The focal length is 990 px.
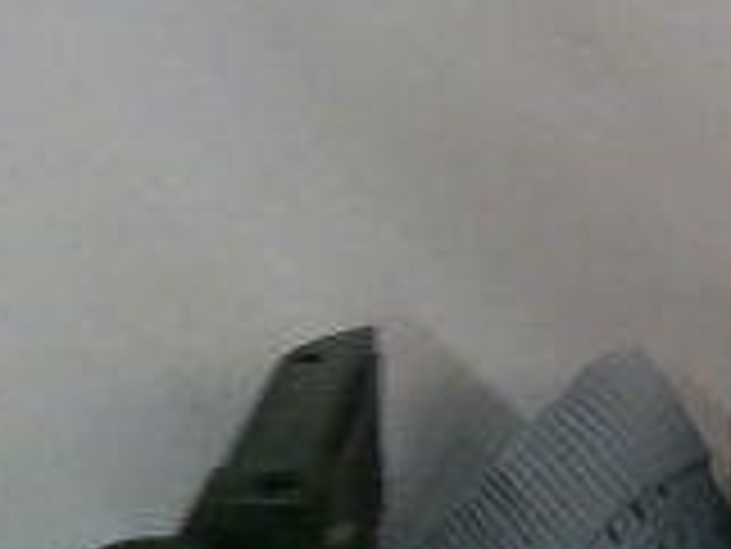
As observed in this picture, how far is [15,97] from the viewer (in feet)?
0.451

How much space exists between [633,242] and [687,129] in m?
0.019

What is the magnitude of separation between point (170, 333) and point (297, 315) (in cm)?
1.6

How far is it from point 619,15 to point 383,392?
63mm

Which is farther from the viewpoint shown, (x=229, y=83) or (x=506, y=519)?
(x=229, y=83)

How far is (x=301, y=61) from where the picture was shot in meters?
0.137

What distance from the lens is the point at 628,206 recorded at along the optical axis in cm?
12.7

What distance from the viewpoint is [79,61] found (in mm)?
139

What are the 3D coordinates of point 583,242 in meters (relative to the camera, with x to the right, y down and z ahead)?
(0.028, -0.004, 0.126)

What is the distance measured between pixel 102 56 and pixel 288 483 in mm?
85

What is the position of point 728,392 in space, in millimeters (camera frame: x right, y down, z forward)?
(44, 14, 114)

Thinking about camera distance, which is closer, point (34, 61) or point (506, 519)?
point (506, 519)

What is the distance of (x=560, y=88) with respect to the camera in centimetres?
13.4

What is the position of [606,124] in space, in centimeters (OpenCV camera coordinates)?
(3.2, -2.0, 13.2)

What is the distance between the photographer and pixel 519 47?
137 millimetres

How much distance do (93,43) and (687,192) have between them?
82 millimetres

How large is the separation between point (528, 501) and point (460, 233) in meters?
0.045

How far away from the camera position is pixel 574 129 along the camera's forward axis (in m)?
0.132

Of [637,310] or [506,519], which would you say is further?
[637,310]

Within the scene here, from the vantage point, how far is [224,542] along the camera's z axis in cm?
7.0

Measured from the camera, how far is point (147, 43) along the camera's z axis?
0.458 ft
